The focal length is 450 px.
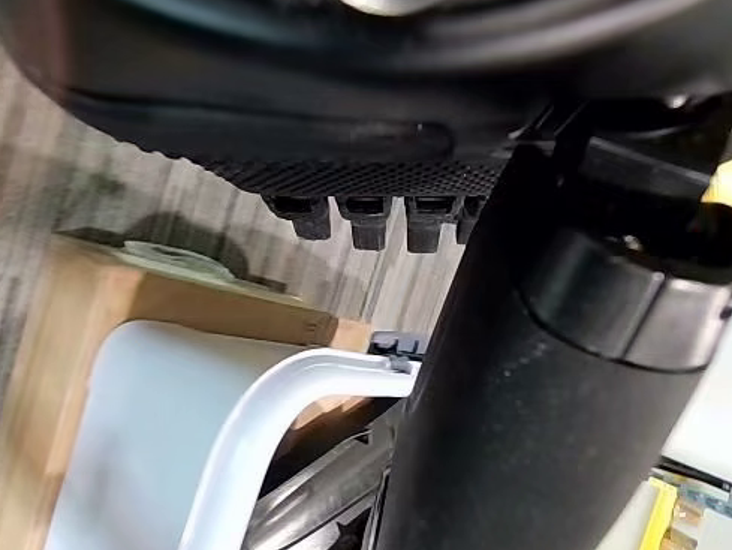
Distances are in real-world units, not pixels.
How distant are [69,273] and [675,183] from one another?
1.958 ft

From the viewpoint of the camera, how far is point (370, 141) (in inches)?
2.58

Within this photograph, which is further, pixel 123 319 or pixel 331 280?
pixel 331 280

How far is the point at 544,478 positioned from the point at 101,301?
1.645 feet

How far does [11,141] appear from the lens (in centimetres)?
50.6

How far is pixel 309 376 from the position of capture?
296 mm

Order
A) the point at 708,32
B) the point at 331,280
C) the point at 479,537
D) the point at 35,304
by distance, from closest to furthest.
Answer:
1. the point at 708,32
2. the point at 479,537
3. the point at 35,304
4. the point at 331,280

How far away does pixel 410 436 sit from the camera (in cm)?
9.6

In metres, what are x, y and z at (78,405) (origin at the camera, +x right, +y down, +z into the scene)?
(-0.284, 0.129, 0.480)

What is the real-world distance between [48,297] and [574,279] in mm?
629

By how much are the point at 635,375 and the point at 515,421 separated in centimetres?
2.1

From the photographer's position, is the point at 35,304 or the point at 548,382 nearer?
the point at 548,382

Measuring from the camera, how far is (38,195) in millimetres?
536

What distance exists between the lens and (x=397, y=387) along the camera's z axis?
1.104ft

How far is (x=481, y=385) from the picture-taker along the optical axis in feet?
0.252

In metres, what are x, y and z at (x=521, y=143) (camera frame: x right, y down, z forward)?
(0.023, -0.020, 0.065)

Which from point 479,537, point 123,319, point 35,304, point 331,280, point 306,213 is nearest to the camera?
point 479,537

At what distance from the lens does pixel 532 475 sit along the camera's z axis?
0.260 ft

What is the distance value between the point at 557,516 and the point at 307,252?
2.514ft

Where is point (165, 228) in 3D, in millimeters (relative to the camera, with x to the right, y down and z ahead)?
(-270, -63, 642)

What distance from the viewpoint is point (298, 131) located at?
64mm

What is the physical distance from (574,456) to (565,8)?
0.068 m

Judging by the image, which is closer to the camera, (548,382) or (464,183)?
(548,382)
